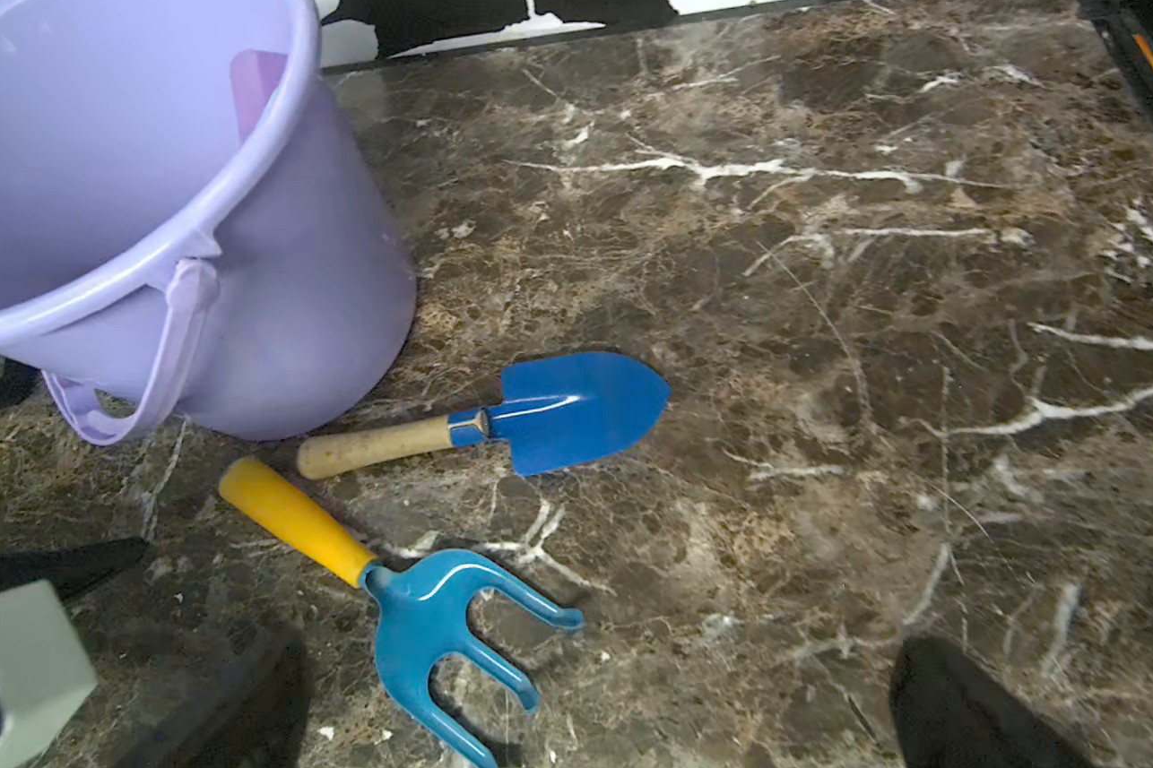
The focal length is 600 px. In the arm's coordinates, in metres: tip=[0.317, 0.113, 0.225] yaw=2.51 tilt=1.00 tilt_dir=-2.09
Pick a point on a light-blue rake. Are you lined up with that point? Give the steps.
Light-blue rake: pixel (429, 623)
Spot straight below the gripper: (673, 684)
Error right in the picture ≈ -0.119 m
Error up in the picture ≈ 0.024 m
Picture right, in the arm's axes = (cos(yaw), sin(yaw)) = (cos(2.51), sin(2.51)) = (-0.807, 0.590)
Picture up, in the arm's axes = (-sin(yaw), cos(yaw)) = (-0.590, -0.807)
Move = error right × picture right + error up × picture up = -0.119 × (-0.807, 0.590) + 0.024 × (-0.590, -0.807) = (0.082, -0.090) m
Goal = tip + move = (0.317, 0.113) + (0.082, -0.090) = (0.399, 0.023) m
Distance to move = √(0.082² + (-0.090)²) = 0.122 m
Lined up (within 0.02 m)? 0.122 ≥ 0.02, so no
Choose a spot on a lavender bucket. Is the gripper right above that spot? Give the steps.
Lavender bucket: pixel (263, 323)
Spot straight below the gripper: (673, 684)
Error right in the picture ≈ -0.168 m
Error up in the picture ≈ 0.128 m
Picture right, in the arm's axes = (cos(yaw), sin(yaw)) = (cos(2.51), sin(2.51)) = (-0.807, 0.590)
Picture up, in the arm's axes = (-sin(yaw), cos(yaw)) = (-0.590, -0.807)
Move = error right × picture right + error up × picture up = -0.168 × (-0.807, 0.590) + 0.128 × (-0.590, -0.807) = (0.060, -0.202) m
Goal = tip + move = (0.317, 0.113) + (0.060, -0.202) = (0.377, -0.089) m
Distance to move = √(0.060² + (-0.202)²) = 0.211 m
Lined up (within 0.02 m)? 0.211 ≥ 0.02, so no
